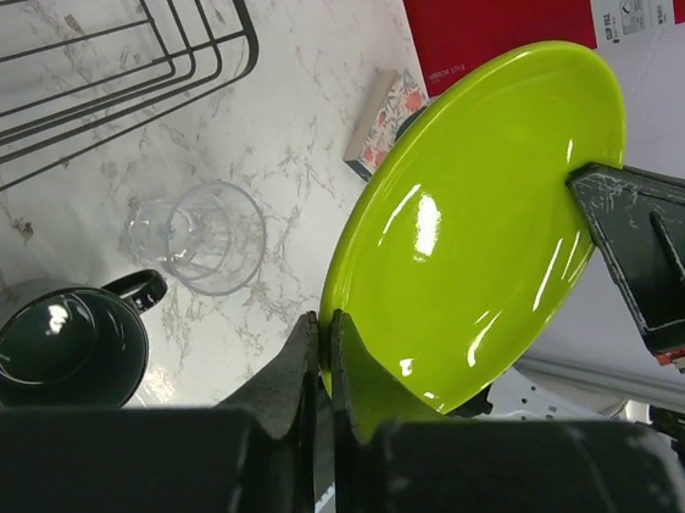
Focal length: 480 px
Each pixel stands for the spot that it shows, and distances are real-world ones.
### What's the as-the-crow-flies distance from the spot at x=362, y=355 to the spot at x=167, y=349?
35.5 cm

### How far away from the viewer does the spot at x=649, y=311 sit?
21.7 cm

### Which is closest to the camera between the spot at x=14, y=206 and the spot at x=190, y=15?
The spot at x=14, y=206

